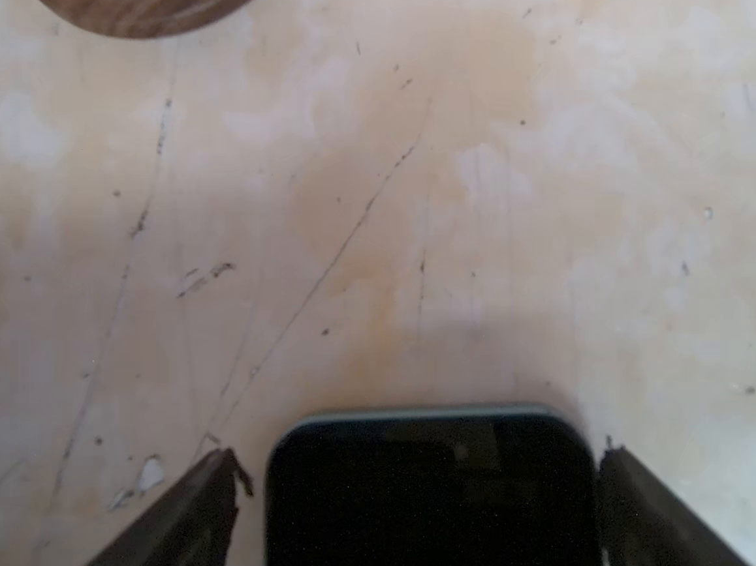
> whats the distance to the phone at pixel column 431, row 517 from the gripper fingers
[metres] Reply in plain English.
Measured from the fingertips, the phone at pixel column 431, row 517 is 0.012 m away.
